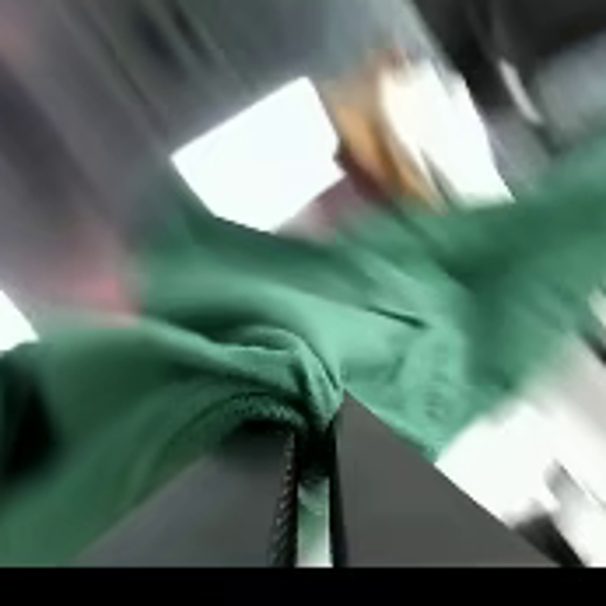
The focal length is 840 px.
Say the depth of pixel column 71, row 57. Report lengths in inches. Round it.
Answer: 30 inches
From where this photo was taken, how far away is pixel column 334, row 99 in inches? Round it.
Answer: 39 inches
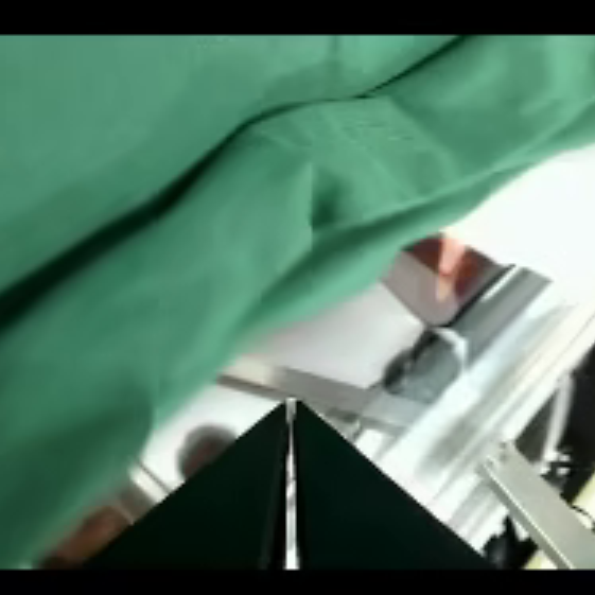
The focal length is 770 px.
Say the depth of pixel column 571, row 552. Report lengths in inches. Round it.
Answer: 19 inches
From where this photo was taken, how far away is pixel column 128, row 278 in inches? Round it.
Answer: 9 inches
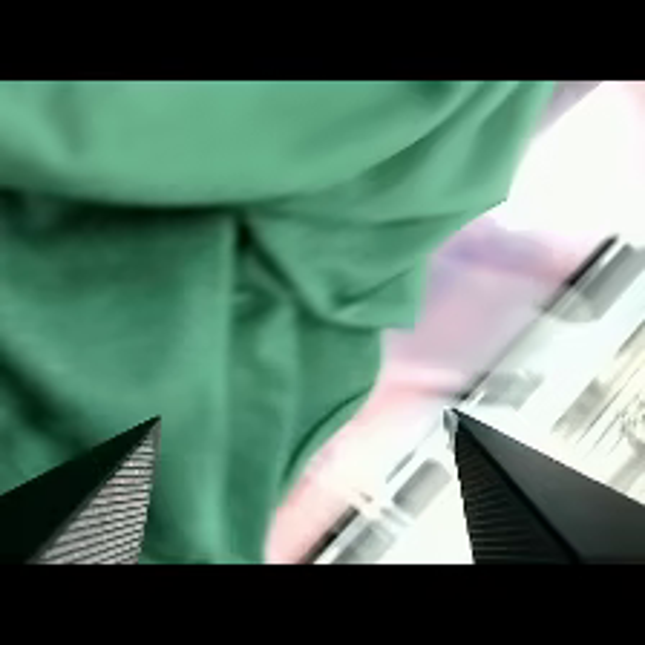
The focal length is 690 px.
Say the depth of pixel column 404, row 168. Report lengths in inches. Round it.
Answer: 12 inches
From where this photo was taken, how far away is pixel column 591, row 361 in inches? Round it.
Answer: 20 inches
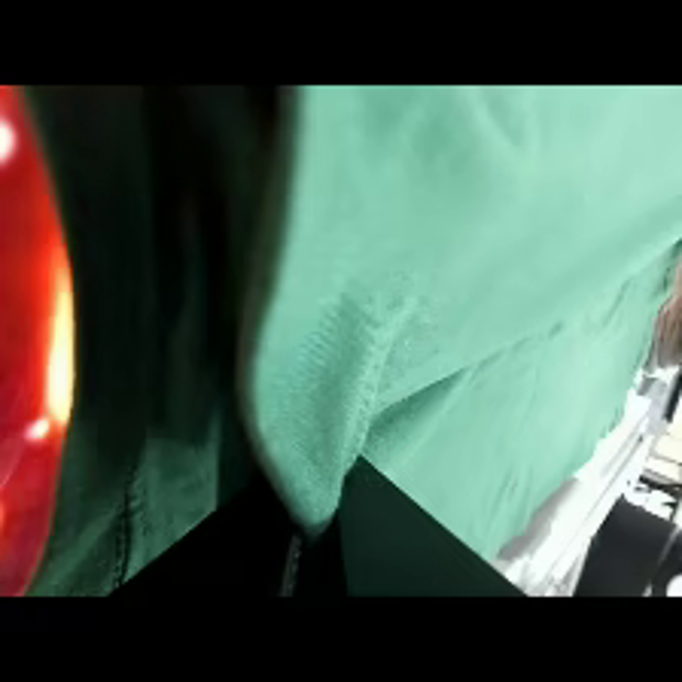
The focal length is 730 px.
Say the depth of pixel column 656, row 418. Report lengths in inches. Round it.
Answer: 41 inches
From where this photo was taken, how far away is pixel column 607, row 522 in inches? Round it.
Answer: 32 inches
